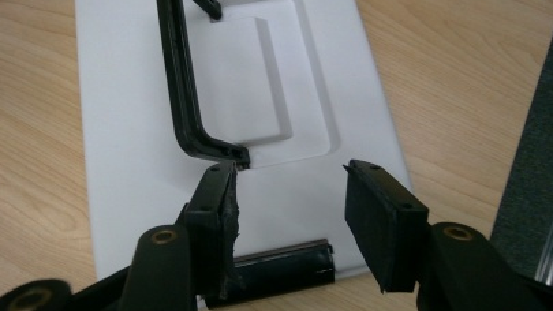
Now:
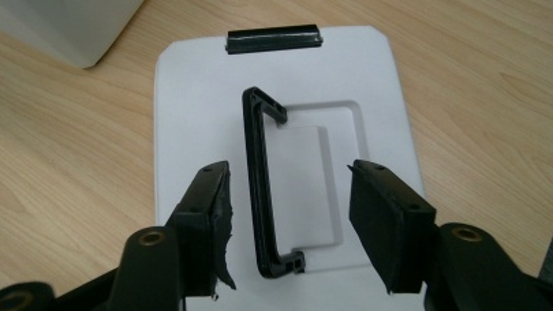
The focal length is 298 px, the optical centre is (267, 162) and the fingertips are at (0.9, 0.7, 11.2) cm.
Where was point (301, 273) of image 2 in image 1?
[245, 168]
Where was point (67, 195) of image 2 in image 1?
out of view
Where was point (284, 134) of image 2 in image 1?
[219, 28]
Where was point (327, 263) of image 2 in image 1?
[275, 159]
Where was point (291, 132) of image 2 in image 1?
[227, 26]
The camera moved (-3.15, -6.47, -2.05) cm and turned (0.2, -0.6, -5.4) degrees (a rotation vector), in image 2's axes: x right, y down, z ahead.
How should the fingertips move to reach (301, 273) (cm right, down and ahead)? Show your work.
Match in image 1: (245, 168)
Lens distortion: small
Without the rotation = (245, 168) rotated by (-0.2, 0.6, 5.4) degrees = (248, 167)
Disparity in y = 167 - 273 = -106 px
Pixels from centre = 167 - 162 = 5 px
Depth = (focal length * move down - pixels from centre * move ahead) / disparity = (298 * (-6.47) - 5 * (-2.05)) / (-106) = (-1928.06 - (-10.25)) / (-106) = -1917.81 / (-106) = 18.1 cm
Right of the camera = (x - centre x) * depth / focal length = (301 - 267) * 18.1 / 298 = 2.1 cm
Down from the camera = (y - centre y) * depth / focal length = (273 - 162) * 18.1 / 298 = 6.7 cm
From the fingertips = (right, down, depth) - fingertips = (2.1, 6.7, 18.1) - (0.9, 0.7, 11.2) = (1.2, 6.0, 6.9) cm
Would closing now pinch that exact spot? no
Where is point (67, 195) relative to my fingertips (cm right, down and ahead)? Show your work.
Match in image 1: out of view, so can't triangulate
Estimated depth ~ 21.9 cm
Right of the camera = (x - centre x) * depth / focal length = (67 - 267) * 21.9 / 298 = -14.7 cm
Down from the camera = (y - centre y) * depth / focal length = (195 - 162) * 21.9 / 298 = 2.4 cm
From the fingertips = (right, down, depth) - fingertips = (-14.7, 2.4, 21.9) - (0.9, 0.7, 11.2) = (-15.6, 1.7, 10.7) cm
Would closing now pinch that exact spot? no
